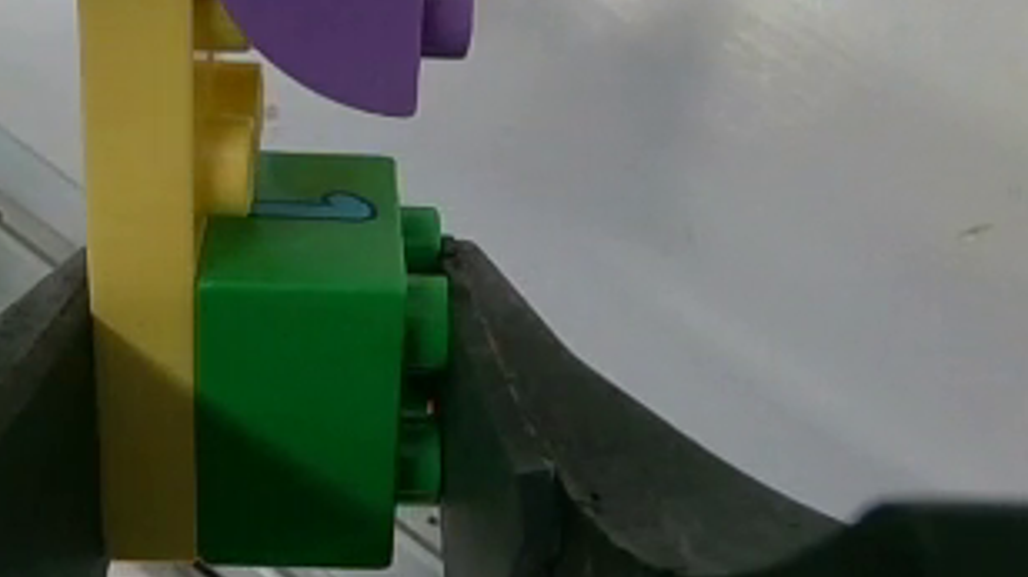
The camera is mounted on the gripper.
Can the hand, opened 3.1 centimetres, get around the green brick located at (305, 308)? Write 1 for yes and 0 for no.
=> 1
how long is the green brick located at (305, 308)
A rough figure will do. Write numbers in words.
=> four centimetres
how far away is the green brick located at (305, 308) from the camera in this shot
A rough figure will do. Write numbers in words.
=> twelve centimetres
